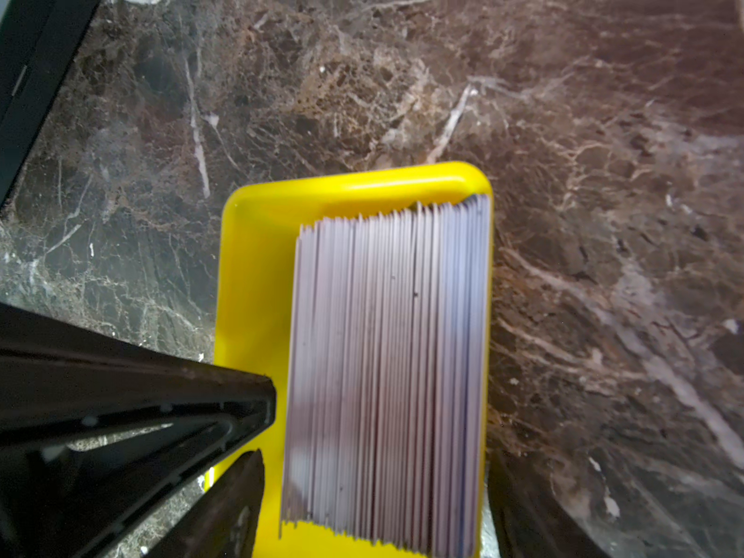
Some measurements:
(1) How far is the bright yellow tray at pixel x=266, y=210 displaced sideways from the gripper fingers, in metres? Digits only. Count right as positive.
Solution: -0.039
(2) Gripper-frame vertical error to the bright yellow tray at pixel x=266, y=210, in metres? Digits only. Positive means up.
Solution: 0.060
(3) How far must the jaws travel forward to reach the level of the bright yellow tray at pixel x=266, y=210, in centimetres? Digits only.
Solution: 5.6
